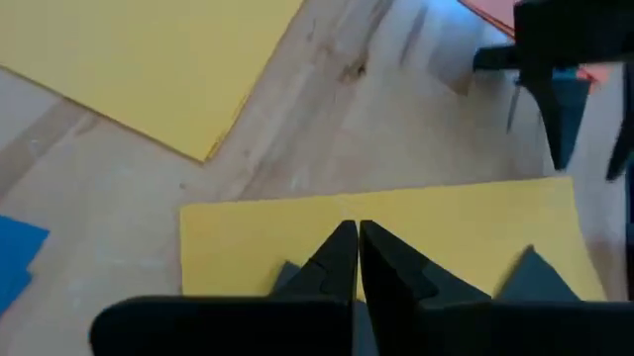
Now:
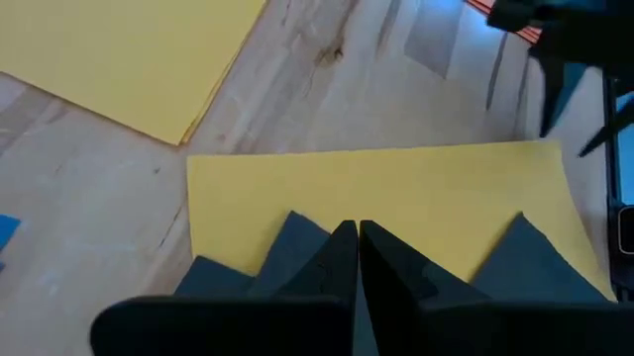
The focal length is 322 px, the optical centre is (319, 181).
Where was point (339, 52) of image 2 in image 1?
[362, 70]
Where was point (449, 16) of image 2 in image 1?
[471, 36]
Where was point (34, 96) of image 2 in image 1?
[66, 107]
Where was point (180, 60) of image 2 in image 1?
[208, 75]
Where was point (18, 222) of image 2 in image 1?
[46, 232]
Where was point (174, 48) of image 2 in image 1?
[202, 63]
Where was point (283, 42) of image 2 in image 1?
[309, 58]
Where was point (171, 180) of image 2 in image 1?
[196, 195]
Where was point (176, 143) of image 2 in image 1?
[202, 159]
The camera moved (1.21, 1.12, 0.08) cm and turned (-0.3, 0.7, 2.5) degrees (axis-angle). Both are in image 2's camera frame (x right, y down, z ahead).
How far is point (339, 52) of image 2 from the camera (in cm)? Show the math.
In image 1: (362, 70)
Lens distortion: small
Without the rotation = (362, 70) rotated by (0.3, -0.7, -2.5) degrees = (353, 67)
Shift in y = 67 - 52 = 15 px
Pixels from centre = 67 - 181 = -114 px
Depth = (focal length · move down - pixels from centre · move ahead) / shift = (322 · 1.12 - (-114) · 0.08) / 15 = (360.64 - (-9.12)) / 15 = 369.76 / 15 = 24.7 cm
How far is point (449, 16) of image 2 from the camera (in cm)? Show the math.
In image 1: (471, 36)
Lens distortion: small
Without the rotation = (471, 36) rotated by (0.3, -0.7, -2.5) degrees = (460, 28)
Shift in y = 28 - 16 = 12 px
Pixels from centre = 28 - 181 = -153 px
Depth = (focal length · move down - pixels from centre · move ahead) / shift = (322 · 1.12 - (-153) · 0.08) / 12 = (360.64 - (-12.24)) / 12 = 372.88 / 12 = 31.1 cm
